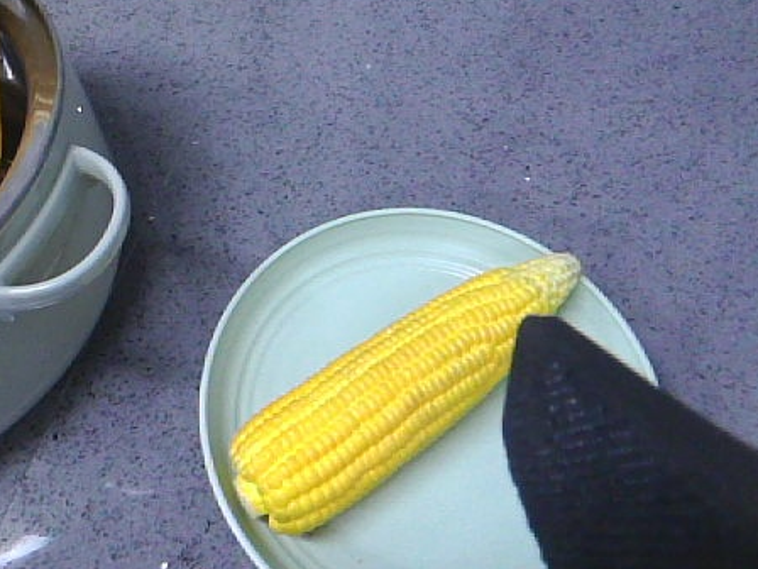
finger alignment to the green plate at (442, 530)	78 mm right, 196 mm down
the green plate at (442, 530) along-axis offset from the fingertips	171 mm
